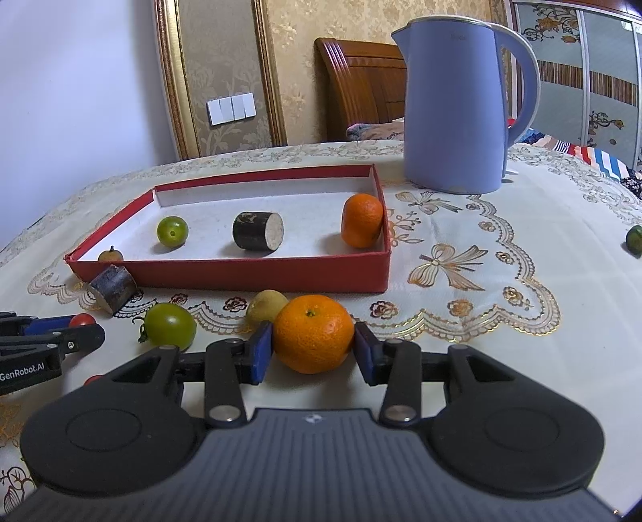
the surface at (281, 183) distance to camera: 14.6 inches
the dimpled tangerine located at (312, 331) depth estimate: 4.9 inches
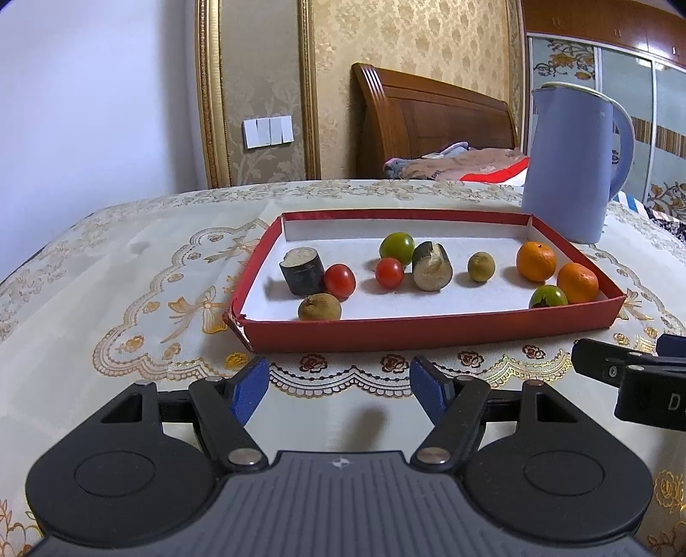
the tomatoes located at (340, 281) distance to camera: 10.2 inches
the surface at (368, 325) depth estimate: 7.6 inches
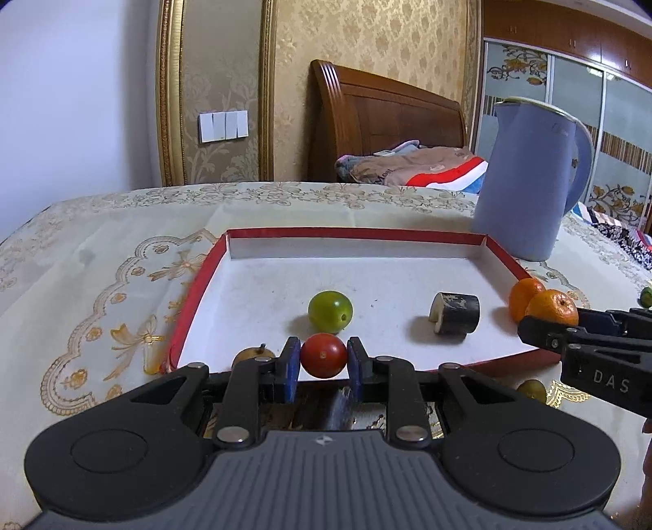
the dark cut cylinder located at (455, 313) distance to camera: 8.8 inches
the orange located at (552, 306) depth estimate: 6.5 inches
